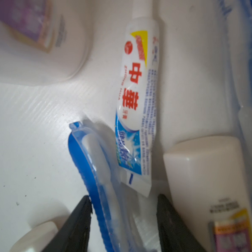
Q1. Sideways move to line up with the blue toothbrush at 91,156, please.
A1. Probably 0.7 in left.

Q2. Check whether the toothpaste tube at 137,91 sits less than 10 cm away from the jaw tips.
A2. Yes.

